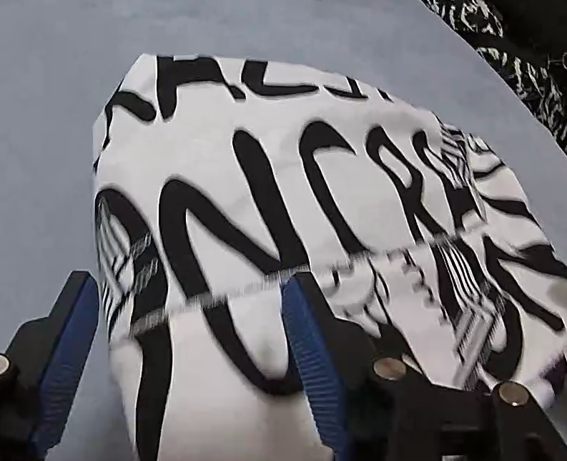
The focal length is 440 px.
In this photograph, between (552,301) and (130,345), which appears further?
(552,301)

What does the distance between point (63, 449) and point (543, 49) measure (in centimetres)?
92.9

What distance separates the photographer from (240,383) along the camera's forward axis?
0.544 feet

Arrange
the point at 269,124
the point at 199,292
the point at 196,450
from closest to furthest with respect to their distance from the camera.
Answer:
the point at 196,450 → the point at 199,292 → the point at 269,124

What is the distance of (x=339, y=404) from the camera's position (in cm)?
8.0

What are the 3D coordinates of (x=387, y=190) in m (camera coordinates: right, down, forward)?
(0.062, -0.022, 0.254)

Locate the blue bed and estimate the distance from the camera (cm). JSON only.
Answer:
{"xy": [17, 31], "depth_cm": 31.9}

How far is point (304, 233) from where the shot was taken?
0.703ft

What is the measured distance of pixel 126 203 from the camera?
8.32 inches

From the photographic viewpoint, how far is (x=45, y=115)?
0.885ft

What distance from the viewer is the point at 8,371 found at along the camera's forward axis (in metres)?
0.068

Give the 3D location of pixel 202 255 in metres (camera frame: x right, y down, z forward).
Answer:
(-0.036, 0.011, 0.195)

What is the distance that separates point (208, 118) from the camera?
242 mm

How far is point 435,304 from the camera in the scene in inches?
8.98

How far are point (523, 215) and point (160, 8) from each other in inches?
15.10

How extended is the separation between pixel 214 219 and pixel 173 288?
0.040 meters

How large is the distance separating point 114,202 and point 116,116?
0.211ft

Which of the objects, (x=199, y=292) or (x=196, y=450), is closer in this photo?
(x=196, y=450)
